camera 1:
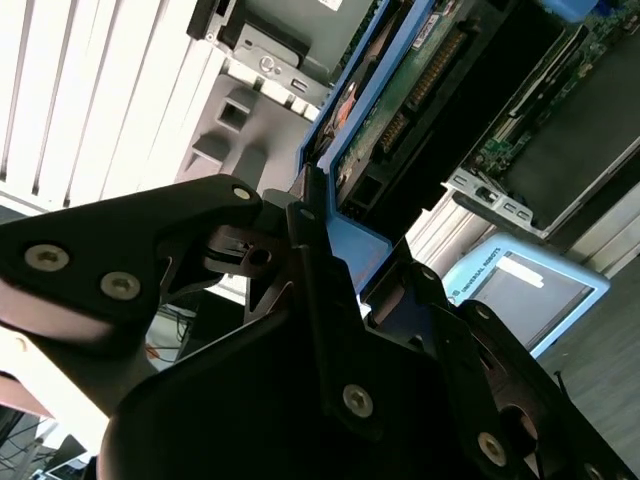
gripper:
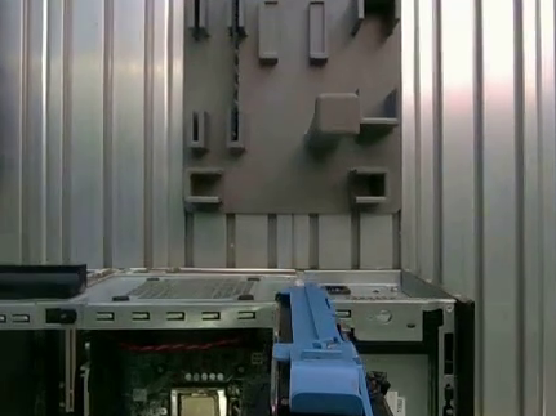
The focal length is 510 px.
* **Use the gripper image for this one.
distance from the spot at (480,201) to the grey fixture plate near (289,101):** 8.1 inches
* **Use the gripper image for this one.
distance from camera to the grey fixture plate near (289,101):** 18.8 inches
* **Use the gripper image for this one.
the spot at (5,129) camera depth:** 19.3 inches
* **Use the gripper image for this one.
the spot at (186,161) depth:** 18.8 inches
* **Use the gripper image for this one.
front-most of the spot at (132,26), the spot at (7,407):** the spot at (7,407)
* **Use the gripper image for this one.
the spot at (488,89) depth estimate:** 19.2 inches
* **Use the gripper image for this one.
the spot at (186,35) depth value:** 18.9 inches
